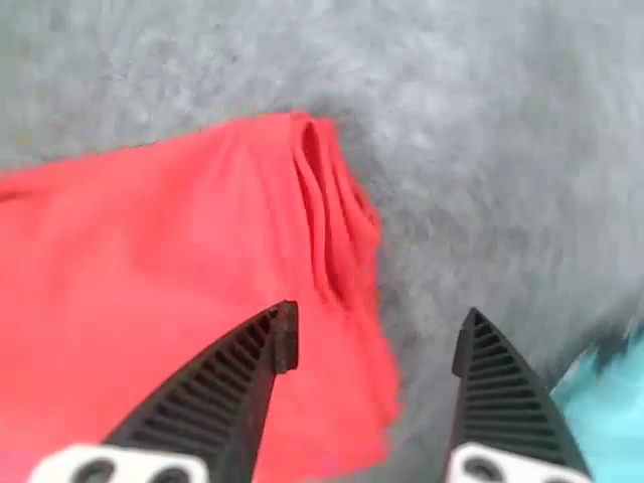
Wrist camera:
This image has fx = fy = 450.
(1) Not the pixel distance, the real one: how far is the point at 616,210 from the point at 599,140?
Solution: 35 mm
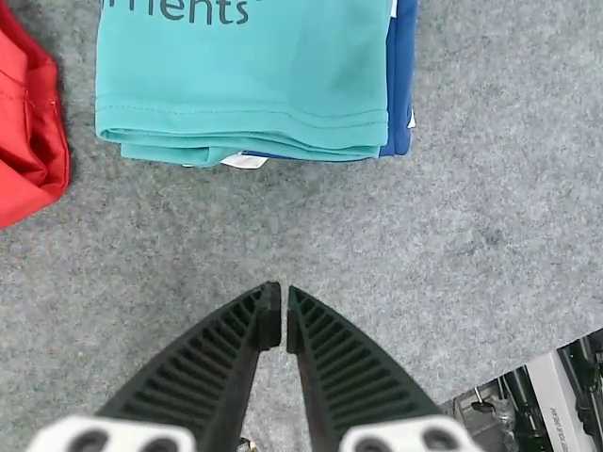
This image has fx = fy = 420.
(2) Not the pixel distance, the real one: how far is the point at 294,439 from the point at 463,376?
Solution: 130 mm
